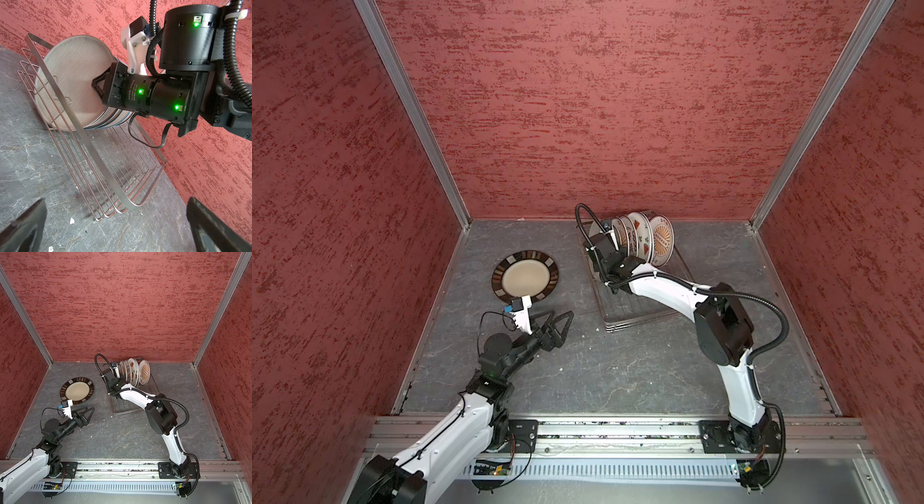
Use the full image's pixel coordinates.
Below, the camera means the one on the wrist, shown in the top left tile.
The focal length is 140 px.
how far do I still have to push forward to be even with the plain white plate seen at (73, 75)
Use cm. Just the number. 28.2
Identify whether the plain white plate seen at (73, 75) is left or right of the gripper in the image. left
